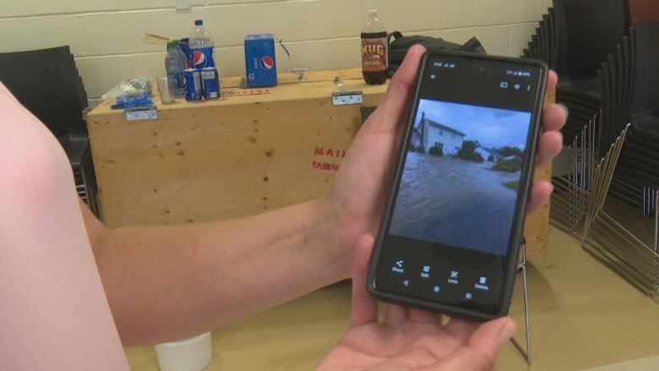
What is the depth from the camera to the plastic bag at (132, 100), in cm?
193.9
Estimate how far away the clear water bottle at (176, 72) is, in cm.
201.2
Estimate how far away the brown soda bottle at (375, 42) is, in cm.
202.3
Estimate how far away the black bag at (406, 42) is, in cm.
218.4
